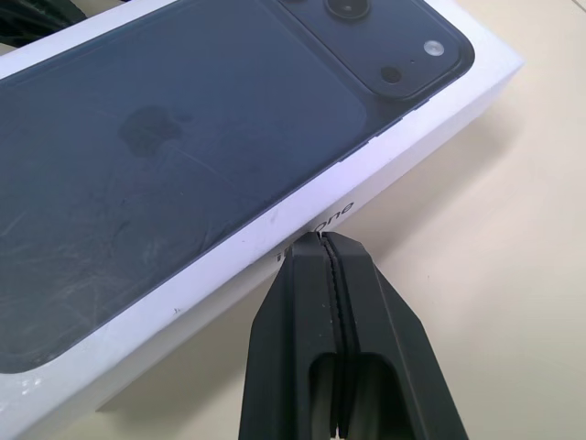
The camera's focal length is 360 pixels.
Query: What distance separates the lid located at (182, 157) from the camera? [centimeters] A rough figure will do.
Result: about 9 cm
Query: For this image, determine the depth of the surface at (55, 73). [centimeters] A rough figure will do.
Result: about 10 cm
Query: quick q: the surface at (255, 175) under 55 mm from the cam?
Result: nope
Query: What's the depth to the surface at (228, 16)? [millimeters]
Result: about 112 mm
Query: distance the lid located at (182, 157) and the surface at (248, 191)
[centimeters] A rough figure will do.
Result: about 2 cm
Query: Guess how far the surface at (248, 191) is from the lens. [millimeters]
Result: about 90 mm
